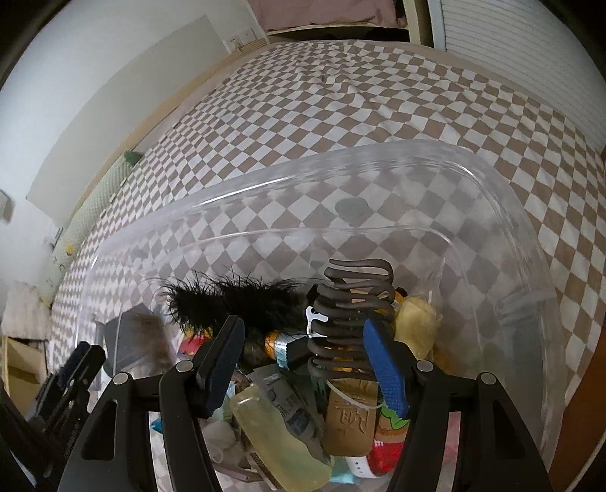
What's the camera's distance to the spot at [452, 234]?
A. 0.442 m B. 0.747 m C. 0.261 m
C
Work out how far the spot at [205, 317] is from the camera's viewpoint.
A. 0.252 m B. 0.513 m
A
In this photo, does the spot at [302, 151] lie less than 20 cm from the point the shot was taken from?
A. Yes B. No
B
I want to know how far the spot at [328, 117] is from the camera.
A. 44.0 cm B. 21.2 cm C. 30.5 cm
A
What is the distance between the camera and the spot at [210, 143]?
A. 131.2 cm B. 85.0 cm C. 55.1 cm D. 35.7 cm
C
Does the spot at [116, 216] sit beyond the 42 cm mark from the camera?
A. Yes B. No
A
